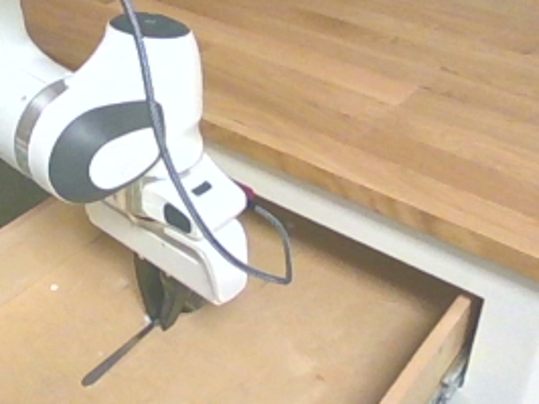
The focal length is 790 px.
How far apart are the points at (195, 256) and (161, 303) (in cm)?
10.9
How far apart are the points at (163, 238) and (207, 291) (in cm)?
6.6
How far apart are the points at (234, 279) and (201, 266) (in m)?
0.032
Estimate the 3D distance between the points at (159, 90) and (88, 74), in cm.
6.0
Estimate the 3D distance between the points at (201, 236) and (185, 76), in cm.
14.0
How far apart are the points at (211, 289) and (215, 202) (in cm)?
8.3
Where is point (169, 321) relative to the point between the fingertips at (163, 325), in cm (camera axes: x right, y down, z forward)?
0.7, -0.8, -1.4
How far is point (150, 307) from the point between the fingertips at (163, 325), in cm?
3.1
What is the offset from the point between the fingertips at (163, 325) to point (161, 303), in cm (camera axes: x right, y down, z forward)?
-0.1, -3.2, -3.5
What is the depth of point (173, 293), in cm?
79.8
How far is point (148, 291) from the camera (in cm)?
81.2
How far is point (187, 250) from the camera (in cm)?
72.7
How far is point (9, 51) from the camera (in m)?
0.659
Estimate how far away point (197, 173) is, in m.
0.717
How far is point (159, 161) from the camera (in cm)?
64.9
